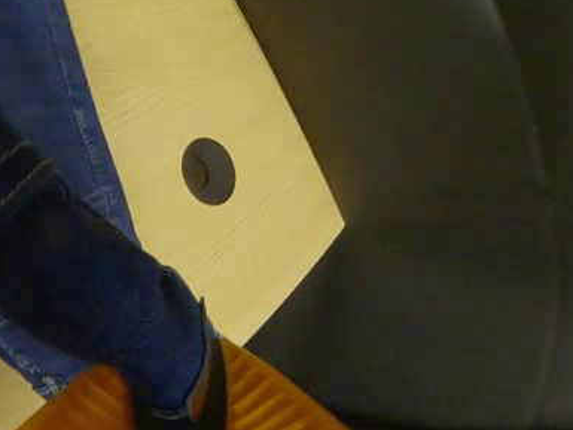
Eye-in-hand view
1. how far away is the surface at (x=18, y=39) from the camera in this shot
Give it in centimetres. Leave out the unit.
22.7
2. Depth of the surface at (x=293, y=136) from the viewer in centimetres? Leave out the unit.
42.6
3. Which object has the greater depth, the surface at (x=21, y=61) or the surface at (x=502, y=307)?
surface at (x=502, y=307)
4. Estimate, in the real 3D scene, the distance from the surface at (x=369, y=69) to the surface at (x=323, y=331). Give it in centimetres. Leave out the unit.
30.7
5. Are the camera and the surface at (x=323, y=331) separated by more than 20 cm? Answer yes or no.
yes
